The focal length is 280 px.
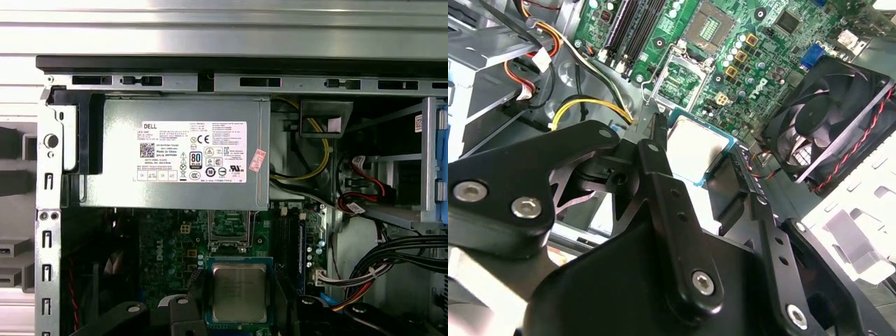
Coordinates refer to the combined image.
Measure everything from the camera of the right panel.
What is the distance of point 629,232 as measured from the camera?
0.075 metres

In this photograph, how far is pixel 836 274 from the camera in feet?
0.312

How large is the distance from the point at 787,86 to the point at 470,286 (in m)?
0.332

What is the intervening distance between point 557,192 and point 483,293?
37 millimetres

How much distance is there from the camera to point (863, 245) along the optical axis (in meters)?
0.306

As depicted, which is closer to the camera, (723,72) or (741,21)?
(741,21)

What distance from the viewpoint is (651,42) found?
29.0 centimetres

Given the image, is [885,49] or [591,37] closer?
[885,49]

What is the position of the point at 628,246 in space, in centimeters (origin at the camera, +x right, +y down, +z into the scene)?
(-1.1, 2.0, 7.0)

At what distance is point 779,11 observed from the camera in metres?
0.276

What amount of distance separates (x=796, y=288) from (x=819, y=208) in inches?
5.94

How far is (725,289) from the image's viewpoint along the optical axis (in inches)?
2.89

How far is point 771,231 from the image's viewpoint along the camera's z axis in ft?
0.318

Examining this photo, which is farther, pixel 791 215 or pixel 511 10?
pixel 511 10

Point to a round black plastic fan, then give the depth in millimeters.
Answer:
(829,128), 214 millimeters

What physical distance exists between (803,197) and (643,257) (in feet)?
0.649

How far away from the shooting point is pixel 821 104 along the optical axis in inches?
8.88

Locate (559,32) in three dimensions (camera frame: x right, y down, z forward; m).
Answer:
(-0.110, -0.132, 0.271)
